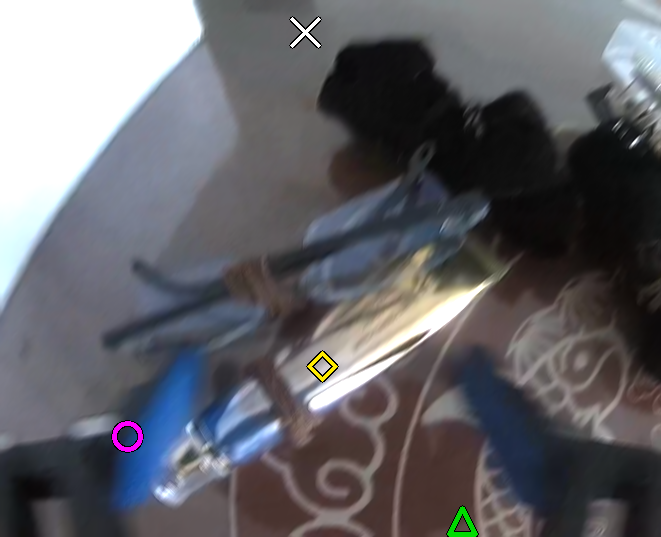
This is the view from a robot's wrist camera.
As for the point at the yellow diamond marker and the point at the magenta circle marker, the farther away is the point at the yellow diamond marker.
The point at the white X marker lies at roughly 199 millimetres from the camera.
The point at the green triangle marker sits 106 millimetres from the camera.
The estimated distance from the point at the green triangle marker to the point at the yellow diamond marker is 74 millimetres.
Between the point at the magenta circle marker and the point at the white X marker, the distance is 219 millimetres.
